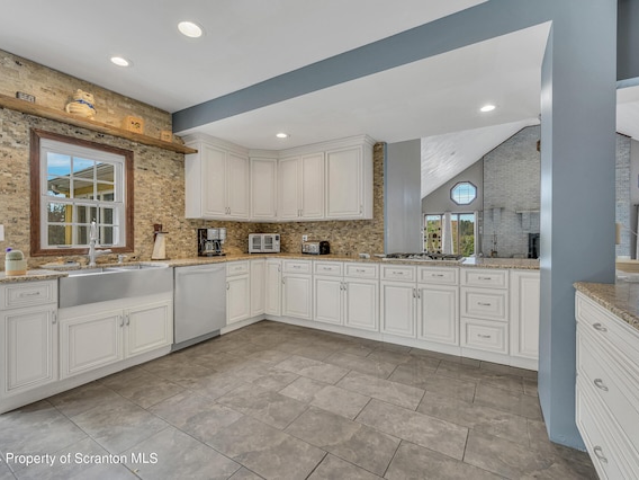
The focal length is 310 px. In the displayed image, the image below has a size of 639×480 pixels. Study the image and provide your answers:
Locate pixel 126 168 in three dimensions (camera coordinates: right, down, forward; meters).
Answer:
(-2.05, -0.76, 3.28)

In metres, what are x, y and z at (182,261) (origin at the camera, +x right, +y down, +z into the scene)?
(-1.44, 0.23, 3.25)

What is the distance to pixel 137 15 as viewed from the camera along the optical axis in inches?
81.2

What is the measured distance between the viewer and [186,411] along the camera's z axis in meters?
2.03

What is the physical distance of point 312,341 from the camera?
338 cm

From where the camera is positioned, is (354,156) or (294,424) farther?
(354,156)

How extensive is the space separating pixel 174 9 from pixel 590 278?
2961mm

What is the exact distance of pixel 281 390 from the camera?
7.60 feet

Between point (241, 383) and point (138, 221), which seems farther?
point (138, 221)

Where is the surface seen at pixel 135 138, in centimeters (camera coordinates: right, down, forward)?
(-189, -105, 318)

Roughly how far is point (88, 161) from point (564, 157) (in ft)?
12.7

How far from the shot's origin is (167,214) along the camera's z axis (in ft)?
12.0

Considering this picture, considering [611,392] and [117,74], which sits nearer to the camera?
[611,392]

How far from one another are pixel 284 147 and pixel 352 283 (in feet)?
7.11

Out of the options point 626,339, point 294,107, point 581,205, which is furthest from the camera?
point 294,107

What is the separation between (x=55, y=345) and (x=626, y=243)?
39.0ft

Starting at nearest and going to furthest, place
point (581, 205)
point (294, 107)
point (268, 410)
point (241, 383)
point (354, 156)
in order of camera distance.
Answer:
1. point (581, 205)
2. point (268, 410)
3. point (241, 383)
4. point (294, 107)
5. point (354, 156)

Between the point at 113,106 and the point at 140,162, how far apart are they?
1.92 ft

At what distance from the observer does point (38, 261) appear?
8.70 feet

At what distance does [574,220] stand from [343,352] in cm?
220

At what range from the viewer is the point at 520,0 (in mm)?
1823

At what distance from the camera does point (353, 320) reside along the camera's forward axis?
138 inches

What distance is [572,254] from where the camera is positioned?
1.68m
